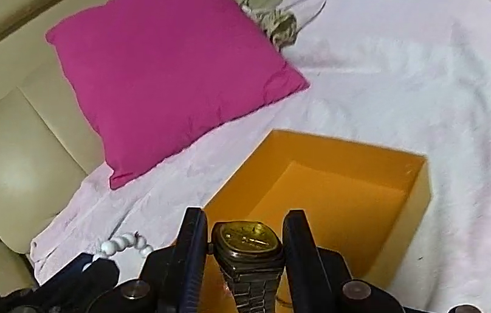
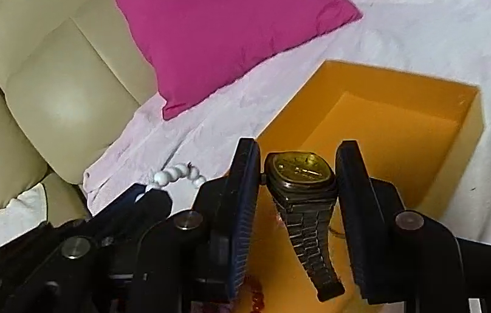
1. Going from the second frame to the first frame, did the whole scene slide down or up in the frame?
down
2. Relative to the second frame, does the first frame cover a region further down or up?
up
